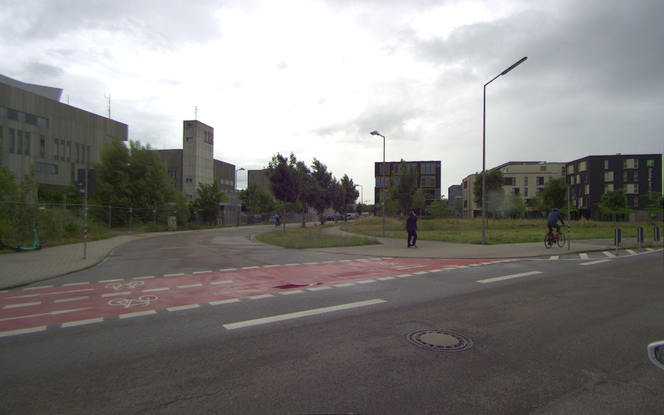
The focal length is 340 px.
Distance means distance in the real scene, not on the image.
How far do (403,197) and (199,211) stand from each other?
23.6 meters

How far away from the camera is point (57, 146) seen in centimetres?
6976

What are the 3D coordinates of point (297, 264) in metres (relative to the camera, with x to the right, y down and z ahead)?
(-1.14, 1.59, 10.44)

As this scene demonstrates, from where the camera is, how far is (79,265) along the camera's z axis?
33.7ft

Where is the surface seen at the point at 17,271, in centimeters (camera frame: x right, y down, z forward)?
(-860, 160, 922)

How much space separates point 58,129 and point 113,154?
175 ft

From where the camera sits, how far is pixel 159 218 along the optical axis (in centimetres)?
3261

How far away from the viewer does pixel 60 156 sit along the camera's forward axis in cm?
7042

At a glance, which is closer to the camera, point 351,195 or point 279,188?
point 279,188

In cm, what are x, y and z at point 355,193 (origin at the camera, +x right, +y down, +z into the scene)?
(418, -323, 6814)

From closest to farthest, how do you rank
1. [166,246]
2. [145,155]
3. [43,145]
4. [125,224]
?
[166,246] → [125,224] → [145,155] → [43,145]

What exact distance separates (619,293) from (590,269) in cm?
375

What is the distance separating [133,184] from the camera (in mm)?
32288

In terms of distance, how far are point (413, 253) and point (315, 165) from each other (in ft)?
116

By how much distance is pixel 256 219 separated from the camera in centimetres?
5825

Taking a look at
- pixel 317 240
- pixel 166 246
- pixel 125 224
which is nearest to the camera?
pixel 166 246

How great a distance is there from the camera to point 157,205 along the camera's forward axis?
33731mm

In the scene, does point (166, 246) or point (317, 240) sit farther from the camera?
point (317, 240)

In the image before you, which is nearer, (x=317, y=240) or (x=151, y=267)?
(x=151, y=267)

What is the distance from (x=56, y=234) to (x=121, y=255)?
8.75 m

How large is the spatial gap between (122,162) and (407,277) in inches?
1260

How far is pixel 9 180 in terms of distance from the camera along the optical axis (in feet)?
56.4

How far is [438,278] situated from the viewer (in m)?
8.13
